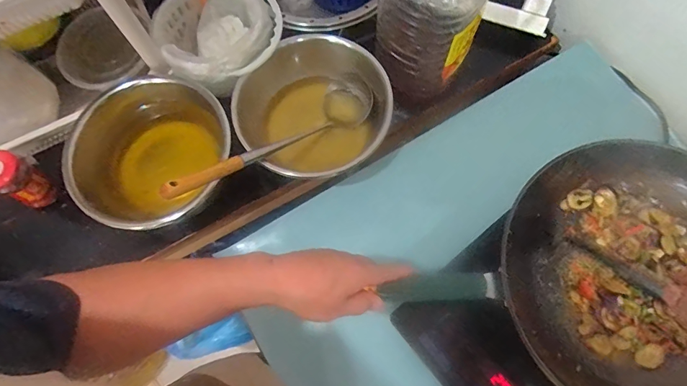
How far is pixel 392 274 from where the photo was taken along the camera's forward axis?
0.46 meters

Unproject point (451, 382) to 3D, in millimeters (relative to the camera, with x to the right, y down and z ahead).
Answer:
(146, 254, 549)

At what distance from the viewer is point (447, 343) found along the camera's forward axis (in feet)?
1.84

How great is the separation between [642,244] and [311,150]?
0.52 m

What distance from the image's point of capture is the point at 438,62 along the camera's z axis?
658 millimetres

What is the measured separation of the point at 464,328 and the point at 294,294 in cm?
28.2

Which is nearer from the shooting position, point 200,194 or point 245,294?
point 245,294

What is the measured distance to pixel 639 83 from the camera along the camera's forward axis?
77.9cm

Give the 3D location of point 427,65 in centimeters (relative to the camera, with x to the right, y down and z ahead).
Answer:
(13.7, -20.9, 66.9)

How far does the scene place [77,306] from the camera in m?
0.35

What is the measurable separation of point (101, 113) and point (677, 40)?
3.412 feet

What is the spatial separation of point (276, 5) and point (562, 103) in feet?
1.78

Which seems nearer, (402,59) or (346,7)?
(402,59)

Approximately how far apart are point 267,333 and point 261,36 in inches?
19.02

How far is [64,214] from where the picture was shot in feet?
2.45

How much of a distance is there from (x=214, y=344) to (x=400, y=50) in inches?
29.32

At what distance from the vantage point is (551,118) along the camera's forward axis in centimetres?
74.0

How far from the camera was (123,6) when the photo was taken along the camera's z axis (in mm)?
602

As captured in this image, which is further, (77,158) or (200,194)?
(77,158)

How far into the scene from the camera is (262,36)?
2.260 feet

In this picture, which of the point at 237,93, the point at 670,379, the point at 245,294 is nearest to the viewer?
the point at 245,294

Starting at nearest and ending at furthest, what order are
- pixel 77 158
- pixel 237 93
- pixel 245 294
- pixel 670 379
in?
pixel 245 294
pixel 670 379
pixel 237 93
pixel 77 158

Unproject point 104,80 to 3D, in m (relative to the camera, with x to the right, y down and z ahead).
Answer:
(-0.404, -0.191, 0.691)
